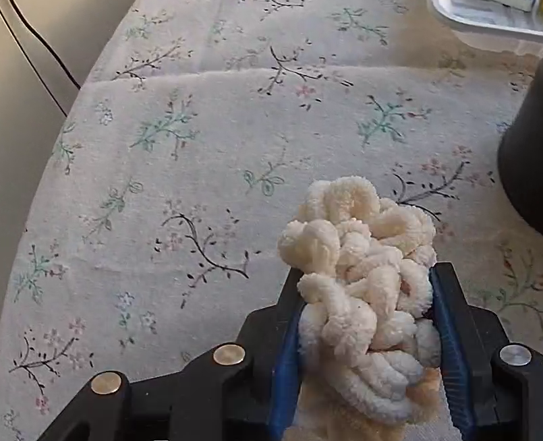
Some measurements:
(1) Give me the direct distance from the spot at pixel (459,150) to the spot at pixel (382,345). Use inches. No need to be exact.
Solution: 5 inches.
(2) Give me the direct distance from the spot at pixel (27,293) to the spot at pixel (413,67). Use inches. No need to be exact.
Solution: 10 inches.
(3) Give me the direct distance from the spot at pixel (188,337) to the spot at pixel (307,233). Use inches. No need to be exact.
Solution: 4 inches.
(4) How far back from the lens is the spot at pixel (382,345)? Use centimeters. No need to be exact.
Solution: 9 centimeters.
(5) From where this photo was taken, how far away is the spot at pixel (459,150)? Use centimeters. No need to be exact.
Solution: 19 centimeters.
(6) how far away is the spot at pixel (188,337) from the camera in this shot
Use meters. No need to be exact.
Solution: 0.18 meters.
